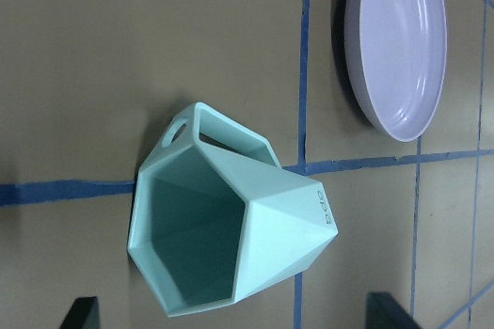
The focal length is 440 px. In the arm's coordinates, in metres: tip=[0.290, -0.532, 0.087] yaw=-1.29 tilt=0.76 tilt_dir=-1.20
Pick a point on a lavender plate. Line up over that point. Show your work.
Lavender plate: at (401, 34)
Going straight down, the gripper lands at: (101, 255)
Offset right in the image ~ 0.353 m
Offset up in the image ~ 0.155 m
Image right, in the arm's axes = (cos(yaw), sin(yaw)) = (cos(-1.29), sin(-1.29)) = (0.277, -0.961)
Image up, in the arm's axes = (-sin(yaw), cos(yaw)) = (0.961, 0.277)
Move = offset right * image right + offset up * image up = 0.353 * (0.277, -0.961) + 0.155 * (0.961, 0.277) = (0.247, -0.296) m
Goal = tip + move = (0.290, -0.532) + (0.247, -0.296) = (0.537, -0.828) m
Distance to move = sqrt(0.247**2 + (-0.296)**2) = 0.386 m
Lined up already (within 0.02 m)? 0.386 >= 0.02, so no
